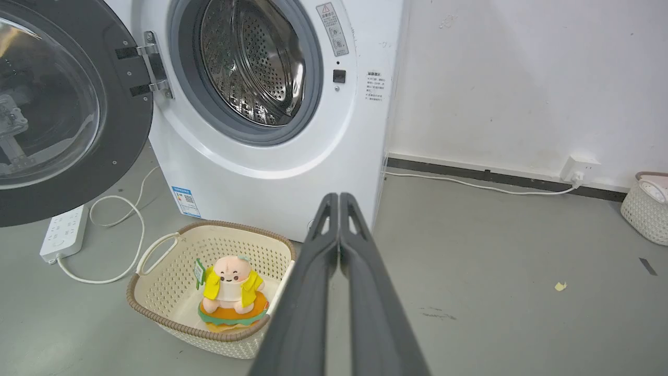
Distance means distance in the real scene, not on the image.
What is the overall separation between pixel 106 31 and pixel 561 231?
4.277 feet

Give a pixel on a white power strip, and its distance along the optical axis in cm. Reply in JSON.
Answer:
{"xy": [62, 232], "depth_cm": 75.6}

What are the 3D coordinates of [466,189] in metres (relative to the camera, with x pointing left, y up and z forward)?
(-0.529, -0.019, 1.011)

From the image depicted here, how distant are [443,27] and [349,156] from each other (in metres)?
0.61

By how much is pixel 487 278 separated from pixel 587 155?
0.65 m

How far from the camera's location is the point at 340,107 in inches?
19.38

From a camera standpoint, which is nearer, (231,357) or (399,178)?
(231,357)

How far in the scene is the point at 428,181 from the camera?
1.05 metres

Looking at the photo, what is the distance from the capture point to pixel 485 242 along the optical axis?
2.576 ft

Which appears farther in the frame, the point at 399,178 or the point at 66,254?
the point at 399,178

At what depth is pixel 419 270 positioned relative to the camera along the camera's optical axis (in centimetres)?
70.4

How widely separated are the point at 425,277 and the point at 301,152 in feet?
1.52

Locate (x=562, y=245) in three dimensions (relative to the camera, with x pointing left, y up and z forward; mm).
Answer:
(-707, -190, 767)

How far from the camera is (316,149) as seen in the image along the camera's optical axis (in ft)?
1.83

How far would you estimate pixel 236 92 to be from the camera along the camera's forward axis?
67.6 cm

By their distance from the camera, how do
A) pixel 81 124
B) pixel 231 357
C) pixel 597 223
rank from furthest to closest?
pixel 597 223, pixel 231 357, pixel 81 124

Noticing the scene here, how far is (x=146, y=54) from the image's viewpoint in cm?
52.8

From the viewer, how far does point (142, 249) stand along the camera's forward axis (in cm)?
74.0
